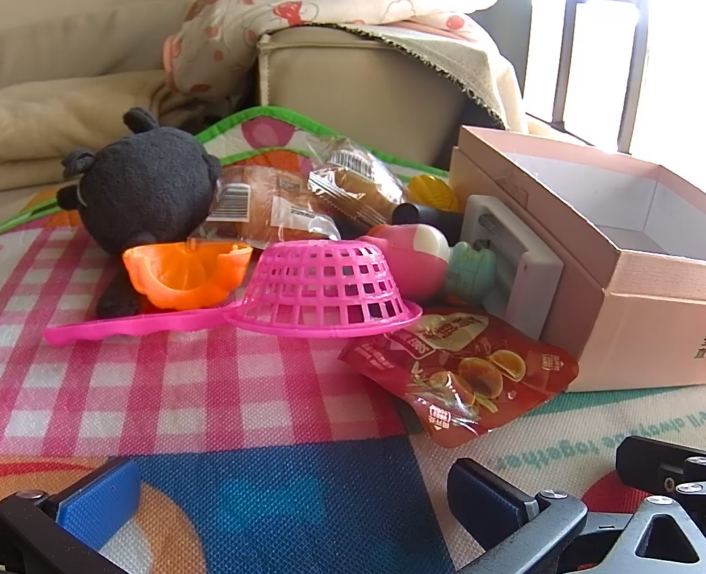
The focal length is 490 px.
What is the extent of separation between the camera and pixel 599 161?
0.349 metres

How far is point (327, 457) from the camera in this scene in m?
0.159

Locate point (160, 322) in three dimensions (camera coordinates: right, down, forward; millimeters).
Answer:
(-79, 14, 192)

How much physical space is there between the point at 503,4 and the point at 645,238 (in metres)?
0.764

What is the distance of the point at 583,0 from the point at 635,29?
1.742ft

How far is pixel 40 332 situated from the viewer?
196 mm

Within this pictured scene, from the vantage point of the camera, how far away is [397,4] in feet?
1.516

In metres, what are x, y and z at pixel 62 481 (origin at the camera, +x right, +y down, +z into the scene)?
(-0.095, 0.063, 0.133)

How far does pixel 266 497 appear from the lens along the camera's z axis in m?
0.143

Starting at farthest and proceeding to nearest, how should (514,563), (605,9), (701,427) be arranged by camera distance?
1. (605,9)
2. (701,427)
3. (514,563)

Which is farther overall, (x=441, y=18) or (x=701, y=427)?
(x=441, y=18)

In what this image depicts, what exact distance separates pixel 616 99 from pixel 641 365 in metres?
2.925

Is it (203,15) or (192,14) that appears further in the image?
(192,14)

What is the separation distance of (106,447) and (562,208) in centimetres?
20.7

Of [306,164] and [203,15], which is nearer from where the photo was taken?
[306,164]

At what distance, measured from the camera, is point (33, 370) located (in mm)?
174

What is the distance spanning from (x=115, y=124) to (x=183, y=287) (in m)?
0.440

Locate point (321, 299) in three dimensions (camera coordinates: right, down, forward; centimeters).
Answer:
(-1.1, 0.5, 18.0)

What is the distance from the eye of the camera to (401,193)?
29.6cm

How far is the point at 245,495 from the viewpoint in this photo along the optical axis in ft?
0.464

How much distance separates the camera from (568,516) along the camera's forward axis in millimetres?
84

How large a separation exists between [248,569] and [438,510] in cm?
6.3

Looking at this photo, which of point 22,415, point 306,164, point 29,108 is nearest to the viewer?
point 22,415
